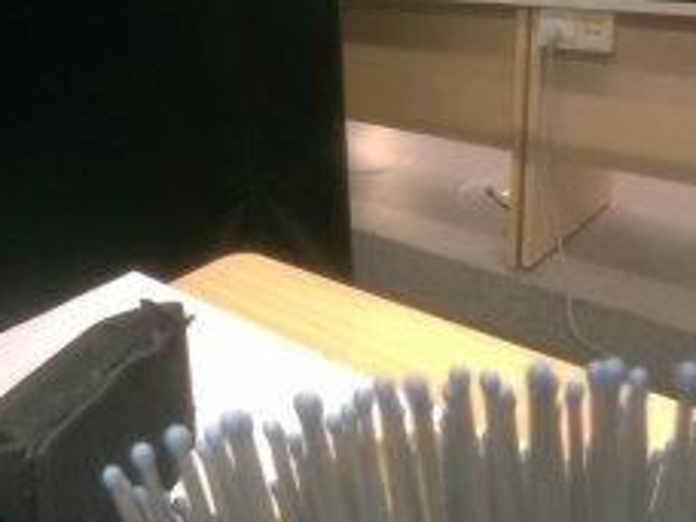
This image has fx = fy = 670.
**Question:** What is the depth value of the spot at pixel <62, 148>?
**Answer:** 1.25 metres

**Question:** From the camera, how far is the spot at pixel <416, 325>?
**Answer:** 0.46 metres

**Question:** What's the camera's distance to the spot at pixel <572, 44>?
**Answer:** 1.51 metres

